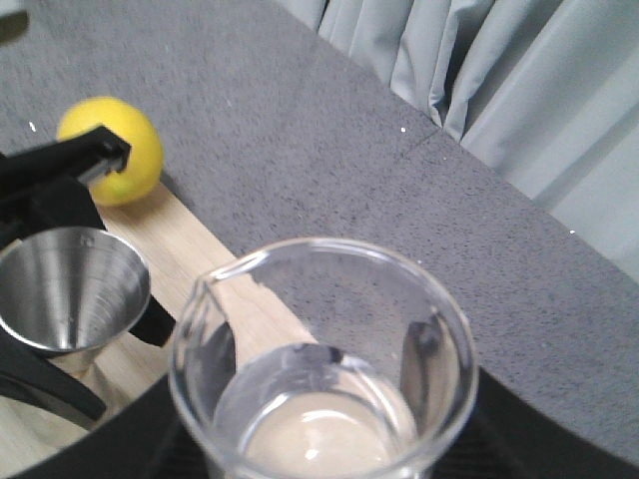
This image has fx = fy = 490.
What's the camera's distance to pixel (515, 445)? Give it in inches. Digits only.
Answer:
2.7
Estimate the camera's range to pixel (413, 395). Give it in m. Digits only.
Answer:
0.104
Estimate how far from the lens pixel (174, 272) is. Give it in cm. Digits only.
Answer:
33.0
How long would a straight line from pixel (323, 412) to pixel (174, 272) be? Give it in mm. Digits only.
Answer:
235
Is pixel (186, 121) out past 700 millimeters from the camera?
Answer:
no
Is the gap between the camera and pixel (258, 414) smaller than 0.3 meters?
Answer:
yes
